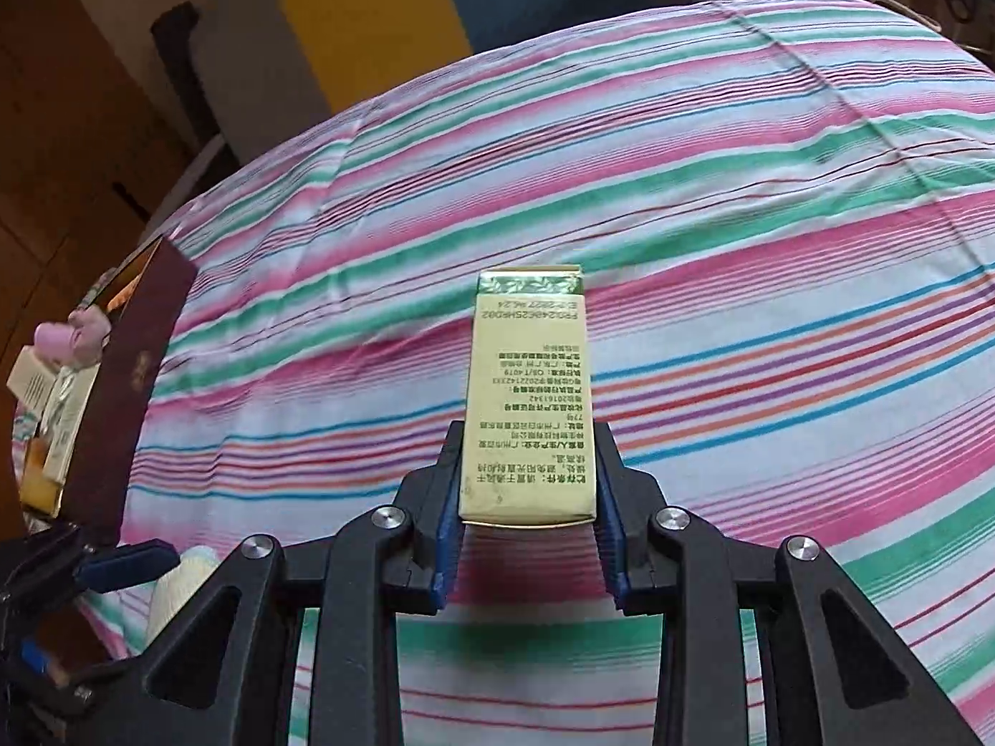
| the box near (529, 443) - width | 1.3 in |
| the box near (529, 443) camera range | 4.3 in |
